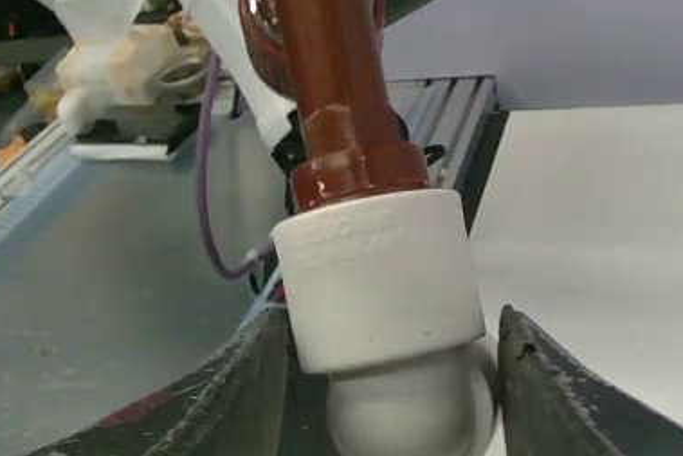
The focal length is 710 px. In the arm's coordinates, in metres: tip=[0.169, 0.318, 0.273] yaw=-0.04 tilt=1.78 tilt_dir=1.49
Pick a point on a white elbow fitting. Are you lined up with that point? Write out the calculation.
White elbow fitting: pixel (379, 273)
Spot straight below the gripper: (394, 328)
Offset right in the picture ≈ 0.003 m
Offset up in the picture ≈ -0.013 m (measured parallel to the ground, though from here the point appears above the landing spot)
Picture right, in the arm's axes = (cos(yaw), sin(yaw)) = (cos(-0.04), sin(-0.04)) = (0.999, -0.040)
Picture up, in the arm's axes = (-sin(yaw), cos(yaw)) = (0.040, 0.999)
Move = offset right · picture right + offset up · picture up = 0.003 · (0.999, -0.040) + (-0.013) · (0.040, 0.999) = (0.002, -0.013) m
Target = tip + move = (0.169, 0.318) + (0.002, -0.013) = (0.171, 0.305) m
Distance to move = √(0.002² + (-0.013)²) = 0.013 m
Lined up (within 0.02 m)? 0.013 < 0.02, so yes
